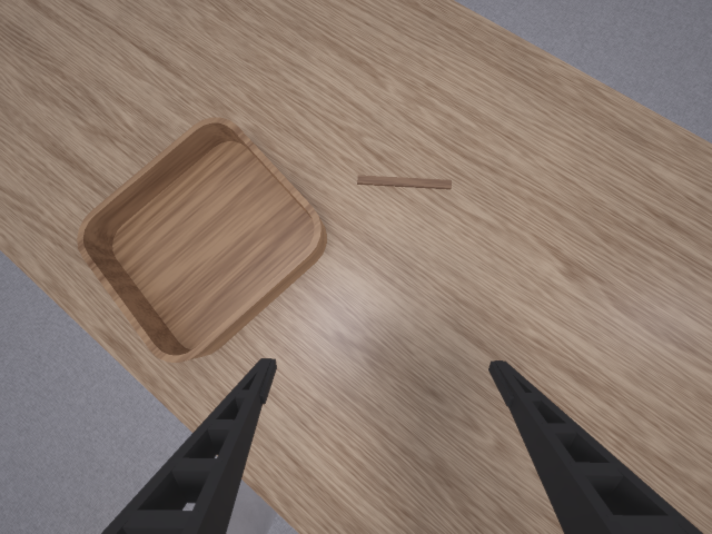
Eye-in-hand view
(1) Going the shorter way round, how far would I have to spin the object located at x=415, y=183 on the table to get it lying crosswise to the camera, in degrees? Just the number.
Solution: 5
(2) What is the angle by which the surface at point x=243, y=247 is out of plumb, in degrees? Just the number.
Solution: 90
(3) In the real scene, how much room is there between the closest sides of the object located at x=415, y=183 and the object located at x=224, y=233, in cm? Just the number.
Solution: 5.5
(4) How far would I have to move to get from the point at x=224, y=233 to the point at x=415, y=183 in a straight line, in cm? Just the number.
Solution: 21.1
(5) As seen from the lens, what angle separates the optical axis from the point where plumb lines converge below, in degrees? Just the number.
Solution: 10
